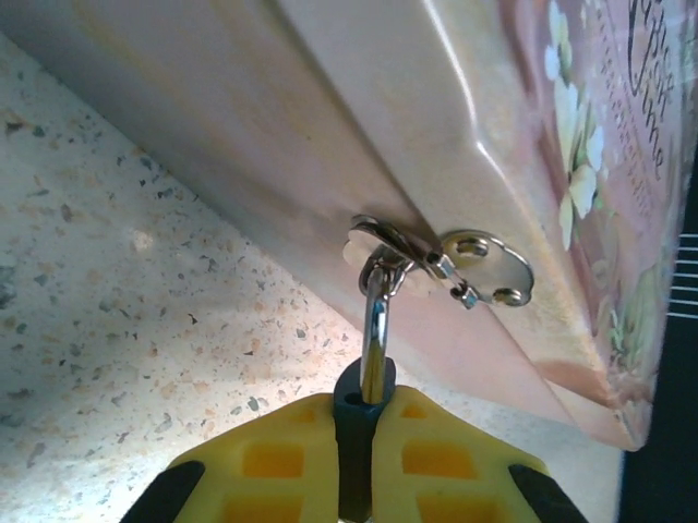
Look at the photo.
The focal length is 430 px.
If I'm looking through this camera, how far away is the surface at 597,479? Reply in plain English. Approximately 17.6 in.
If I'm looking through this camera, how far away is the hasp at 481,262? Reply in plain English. Approximately 2.7 in.
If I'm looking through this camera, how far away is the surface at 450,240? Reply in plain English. Approximately 2.7 in.
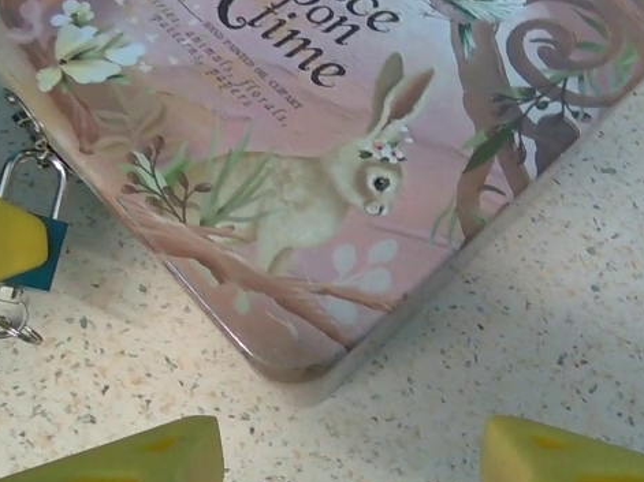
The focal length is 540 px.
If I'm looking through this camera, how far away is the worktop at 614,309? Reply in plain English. Approximately 8.7 in.
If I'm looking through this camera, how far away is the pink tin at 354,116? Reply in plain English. Approximately 6.2 in.
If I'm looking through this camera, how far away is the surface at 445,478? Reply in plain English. Approximately 7.8 in.
